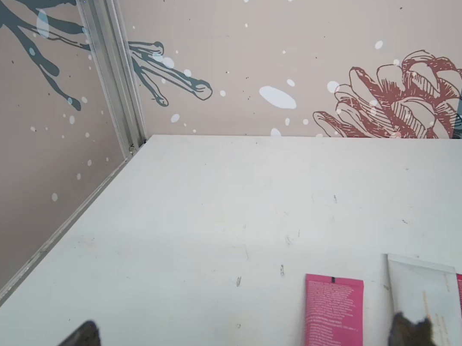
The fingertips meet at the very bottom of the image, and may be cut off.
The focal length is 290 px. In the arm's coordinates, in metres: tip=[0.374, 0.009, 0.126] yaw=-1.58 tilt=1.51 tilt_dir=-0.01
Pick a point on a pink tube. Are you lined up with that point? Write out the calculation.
Pink tube: at (332, 342)
Where the gripper would land if lowered straight down: below the picture
Offset right in the picture ≈ 0.056 m
Offset up in the picture ≈ 0.055 m
Picture right, in the arm's axes = (cos(yaw), sin(yaw)) = (cos(-1.58), sin(-1.58)) = (-0.009, -1.000)
Picture up, in the arm's axes = (-sin(yaw), cos(yaw)) = (1.000, -0.009)
Move = offset right · picture right + offset up · picture up = 0.056 · (-0.009, -1.000) + 0.055 · (1.000, -0.009) = (0.054, -0.056) m
Target = tip + move = (0.374, 0.009) + (0.054, -0.056) = (0.428, -0.047) m
Length of the move = √(0.054² + (-0.056)²) = 0.078 m
Lined up (within 0.02 m)? 0.078 ≥ 0.02, so no
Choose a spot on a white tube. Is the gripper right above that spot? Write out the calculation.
White tube: at (426, 294)
Where the gripper would land if lowered straight down: below the picture
Offset right in the picture ≈ 0.136 m
Offset up in the picture ≈ 0.087 m
Picture right, in the arm's axes = (cos(yaw), sin(yaw)) = (cos(-1.58), sin(-1.58)) = (-0.009, -1.000)
Picture up, in the arm's axes = (-sin(yaw), cos(yaw)) = (1.000, -0.009)
Move = offset right · picture right + offset up · picture up = 0.136 · (-0.009, -1.000) + 0.087 · (1.000, -0.009) = (0.086, -0.137) m
Target = tip + move = (0.374, 0.009) + (0.086, -0.137) = (0.460, -0.128) m
Length of the move = √(0.086² + (-0.137)²) = 0.162 m
Lined up (within 0.02 m)? 0.162 ≥ 0.02, so no
